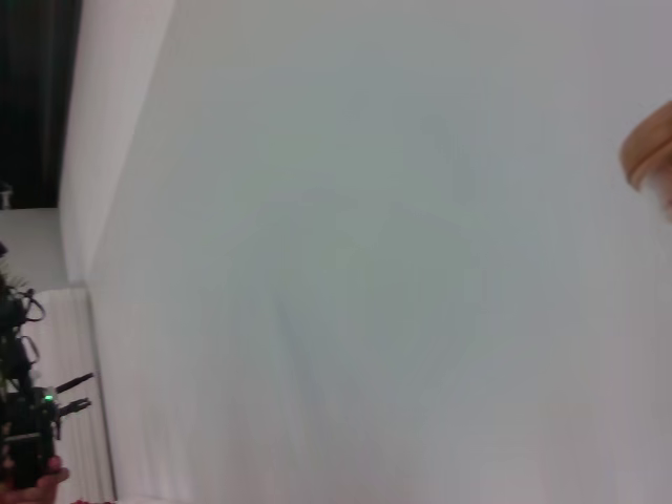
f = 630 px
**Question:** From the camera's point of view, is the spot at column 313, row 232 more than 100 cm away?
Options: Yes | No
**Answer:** No

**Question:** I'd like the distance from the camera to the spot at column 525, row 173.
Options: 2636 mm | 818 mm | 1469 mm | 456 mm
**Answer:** 456 mm

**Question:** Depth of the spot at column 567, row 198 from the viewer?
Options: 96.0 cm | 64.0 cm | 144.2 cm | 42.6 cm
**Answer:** 42.6 cm

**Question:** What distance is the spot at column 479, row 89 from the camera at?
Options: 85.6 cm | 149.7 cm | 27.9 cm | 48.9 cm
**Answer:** 48.9 cm

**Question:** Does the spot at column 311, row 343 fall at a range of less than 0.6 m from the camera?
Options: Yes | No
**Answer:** No

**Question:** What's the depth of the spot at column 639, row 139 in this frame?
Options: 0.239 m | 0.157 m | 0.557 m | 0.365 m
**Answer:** 0.239 m

